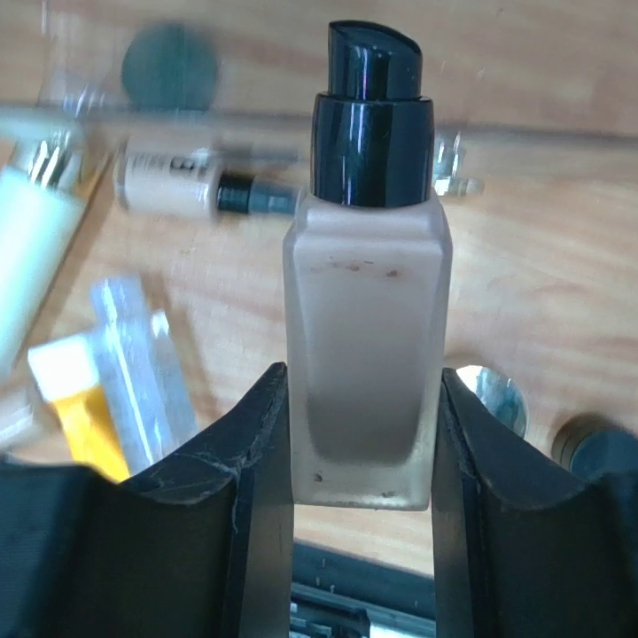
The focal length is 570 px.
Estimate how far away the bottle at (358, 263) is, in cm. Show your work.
Actual size ≈ 3.2 cm
Edges: (284, 259), (450, 270)
Apparent size = √((450 − 284)² + (270 − 259)²) = 166 px
Distance from the camera = focal length × actual size ÷ apparent size = 570 × 3.2 ÷ 166 = 11.0 cm
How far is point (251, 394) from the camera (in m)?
0.121
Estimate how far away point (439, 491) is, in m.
0.112
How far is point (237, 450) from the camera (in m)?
0.090
